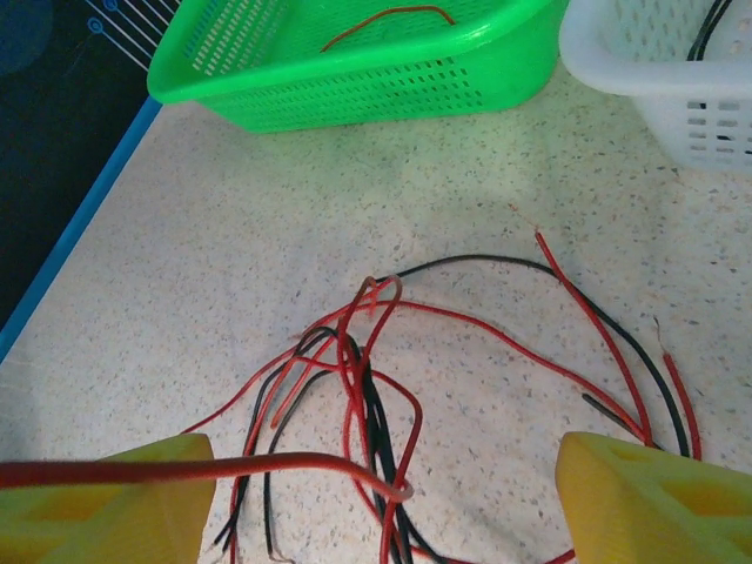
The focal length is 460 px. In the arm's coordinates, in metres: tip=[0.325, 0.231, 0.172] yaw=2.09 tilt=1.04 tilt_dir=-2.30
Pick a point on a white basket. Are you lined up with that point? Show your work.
White basket: at (625, 47)
Spot straight below the gripper: (542, 500)
Offset right in the picture ≈ 0.082 m
Offset up in the picture ≈ 0.174 m
Picture right, in the arm's axes = (cos(yaw), sin(yaw)) = (cos(2.09), sin(2.09)) = (-0.496, 0.868)
Picture up, in the arm's axes = (-sin(yaw), cos(yaw)) = (-0.868, -0.496)
Move = offset right * picture right + offset up * picture up = 0.082 * (-0.496, 0.868) + 0.174 * (-0.868, -0.496) = (-0.192, -0.015) m
Goal = tip + move = (0.325, 0.231) + (-0.192, -0.015) = (0.133, 0.216) m
Length of the move = sqrt((-0.192)^2 + (-0.015)^2) = 0.193 m
Lined up (within 0.02 m)? 0.193 >= 0.02, so no
